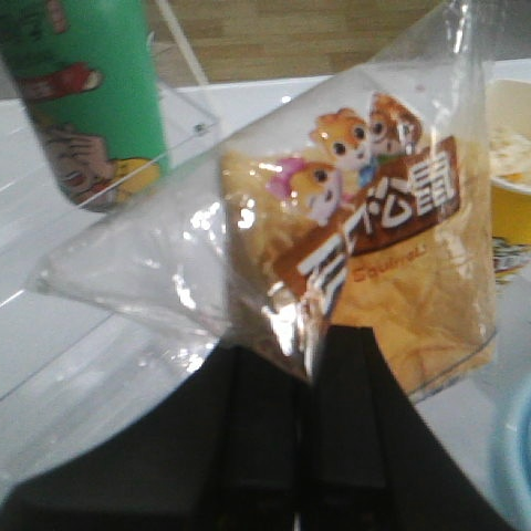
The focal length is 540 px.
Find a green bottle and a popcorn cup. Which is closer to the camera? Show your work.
Green bottle: at (75, 55), depth ≈ 23.0 cm
Popcorn cup: at (528, 215), depth ≈ 37.6 cm
Compare the depths: 23.0 < 37.6
Closer to the camera: green bottle
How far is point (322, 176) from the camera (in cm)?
12.5
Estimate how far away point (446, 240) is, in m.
0.141
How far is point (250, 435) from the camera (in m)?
0.081
